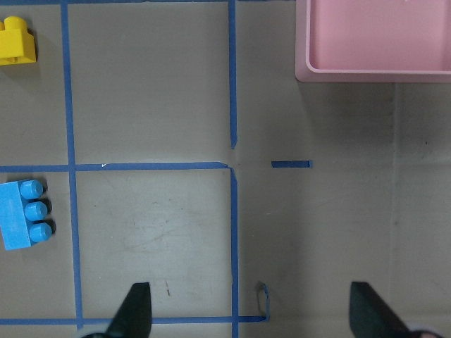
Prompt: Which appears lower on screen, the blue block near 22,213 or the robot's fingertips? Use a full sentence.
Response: The robot's fingertips are lower in the shot.

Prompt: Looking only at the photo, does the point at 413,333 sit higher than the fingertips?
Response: No.

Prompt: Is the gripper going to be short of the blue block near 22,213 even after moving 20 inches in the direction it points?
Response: No

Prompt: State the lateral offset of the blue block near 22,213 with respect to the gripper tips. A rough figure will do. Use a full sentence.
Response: The left/right displacement of the blue block near 22,213 relative to the tool tip is 12 inches to the left.

